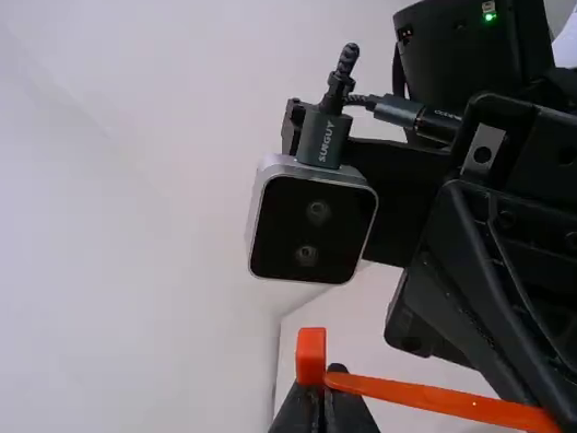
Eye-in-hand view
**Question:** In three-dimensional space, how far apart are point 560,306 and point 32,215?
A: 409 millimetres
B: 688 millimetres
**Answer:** B

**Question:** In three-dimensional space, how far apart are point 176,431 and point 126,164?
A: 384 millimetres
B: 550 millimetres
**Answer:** B

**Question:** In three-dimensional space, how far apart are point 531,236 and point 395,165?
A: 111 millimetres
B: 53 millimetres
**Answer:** B

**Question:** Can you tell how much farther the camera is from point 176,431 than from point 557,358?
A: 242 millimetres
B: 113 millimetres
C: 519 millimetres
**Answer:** C

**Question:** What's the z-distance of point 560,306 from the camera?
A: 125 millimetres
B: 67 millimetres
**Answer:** A

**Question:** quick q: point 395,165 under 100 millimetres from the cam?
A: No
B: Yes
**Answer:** A

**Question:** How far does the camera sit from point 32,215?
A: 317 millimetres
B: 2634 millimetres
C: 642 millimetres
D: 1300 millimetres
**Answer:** C

